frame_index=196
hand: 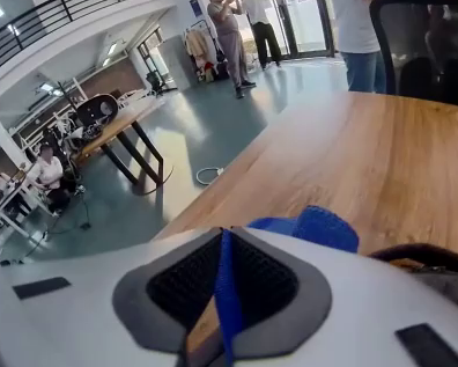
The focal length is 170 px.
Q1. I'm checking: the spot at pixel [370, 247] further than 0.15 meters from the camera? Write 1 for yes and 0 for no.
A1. 1

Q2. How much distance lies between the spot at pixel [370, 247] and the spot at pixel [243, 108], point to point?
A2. 2.53 meters

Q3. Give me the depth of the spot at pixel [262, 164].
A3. 0.35 meters

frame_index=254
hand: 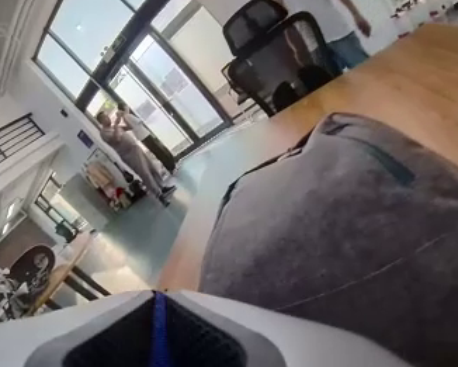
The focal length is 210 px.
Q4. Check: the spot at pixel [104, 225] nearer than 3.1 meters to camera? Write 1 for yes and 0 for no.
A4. 0

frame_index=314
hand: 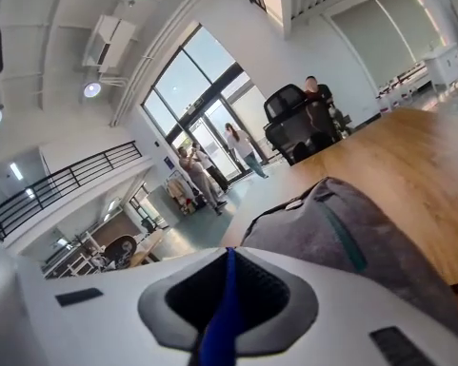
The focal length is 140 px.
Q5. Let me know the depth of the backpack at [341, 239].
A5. 0.13 meters

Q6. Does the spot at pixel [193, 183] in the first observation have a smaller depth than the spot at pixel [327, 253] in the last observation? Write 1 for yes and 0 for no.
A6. 0

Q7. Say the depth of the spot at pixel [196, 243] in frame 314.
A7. 2.80 meters

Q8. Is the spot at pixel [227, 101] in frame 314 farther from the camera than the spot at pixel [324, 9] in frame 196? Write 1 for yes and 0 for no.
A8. 1

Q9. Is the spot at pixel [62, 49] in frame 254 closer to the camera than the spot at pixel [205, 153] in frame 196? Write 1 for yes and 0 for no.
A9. 0

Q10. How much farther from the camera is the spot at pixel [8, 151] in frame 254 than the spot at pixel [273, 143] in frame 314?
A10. 2.12 meters

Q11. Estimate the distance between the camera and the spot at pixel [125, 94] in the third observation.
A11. 3.87 meters

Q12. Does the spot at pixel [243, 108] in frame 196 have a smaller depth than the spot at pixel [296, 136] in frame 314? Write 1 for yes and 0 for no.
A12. 0

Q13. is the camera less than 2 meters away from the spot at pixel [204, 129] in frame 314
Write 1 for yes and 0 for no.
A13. 0

